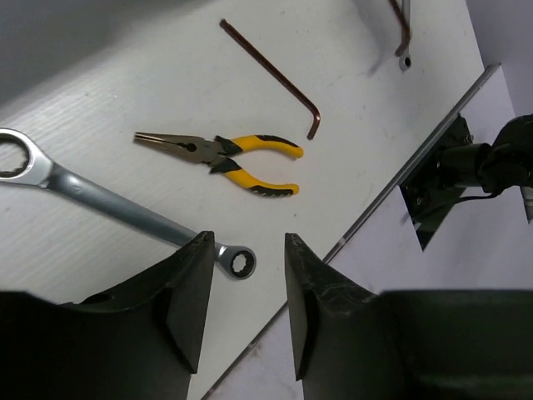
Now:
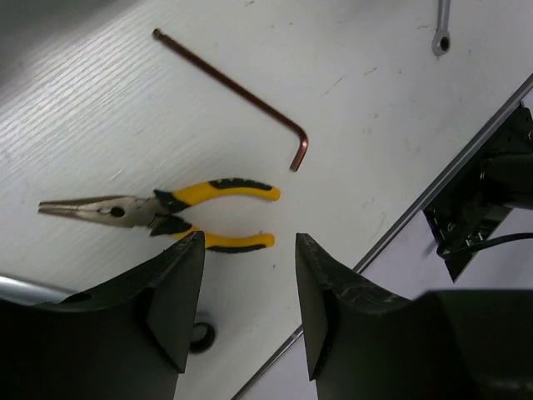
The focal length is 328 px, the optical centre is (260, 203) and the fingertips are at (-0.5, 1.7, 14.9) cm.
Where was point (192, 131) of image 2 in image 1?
[243, 97]
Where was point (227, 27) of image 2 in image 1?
[268, 27]
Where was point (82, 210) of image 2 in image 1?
[166, 142]
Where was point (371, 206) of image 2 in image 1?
[362, 176]
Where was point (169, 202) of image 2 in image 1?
[227, 146]
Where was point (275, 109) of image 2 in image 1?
[298, 89]
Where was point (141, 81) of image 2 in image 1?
[209, 55]
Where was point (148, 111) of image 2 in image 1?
[213, 78]
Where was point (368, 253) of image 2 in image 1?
[361, 216]
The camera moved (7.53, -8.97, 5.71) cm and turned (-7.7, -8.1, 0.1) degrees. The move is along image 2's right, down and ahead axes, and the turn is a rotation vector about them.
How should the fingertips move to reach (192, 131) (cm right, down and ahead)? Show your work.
Same point in image 1: (243, 97)
Lens distortion: small
Corrected for the turn = (243, 97) rotated by (7.7, 8.1, -0.1) degrees = (290, 45)
Shift in x = 290 − 192 = 98 px
Pixels from centre = 290 − 260 = 30 px
Depth = (focal length × move right − pixels from centre × move ahead) / shift = (328 × 7.53 − 30 × 5.71) / 98 = (2469.84 − 171.3) / 98 = 2298.54 / 98 = 23.5 cm
Right of the camera = (x − centre x) × depth / focal length = (192 − 260) × 23.5 / 328 = -4.9 cm
Down from the camera = (y − centre y) × depth / focal length = (131 − 203) × 23.5 / 328 = -5.2 cm
Offset = (right, down, depth) − fingertips = (-4.9, -5.2, 23.5) − (-0.5, 1.7, 14.9) = (-4.4, -6.9, 8.6) cm
Between the fingers? no
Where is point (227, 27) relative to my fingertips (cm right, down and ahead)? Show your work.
Same point in image 1: (268, 27)
Lens distortion: small
Corrected for the turn = (268, 27) rotated by (7.7, 8.1, -0.1) degrees = (317, -38)
Shift in x = 317 − 227 = 90 px
Pixels from centre = 317 − 260 = 57 px
Depth = (focal length × move right − pixels from centre × move ahead) / shift = (328 × 7.53 − 57 × 5.71) / 90 = (2469.84 − 325.47) / 90 = 2144.37 / 90 = 23.8 cm
Right of the camera = (x − centre x) × depth / focal length = (227 − 260) × 23.8 / 328 = -2.4 cm
Down from the camera = (y − centre y) × depth / focal length = (27 − 203) × 23.8 / 328 = -12.8 cm
Offset = (right, down, depth) − fingertips = (-2.4, -12.8, 23.8) − (-0.5, 1.7, 14.9) = (-1.9, -14.5, 8.9) cm
Between the fingers? no
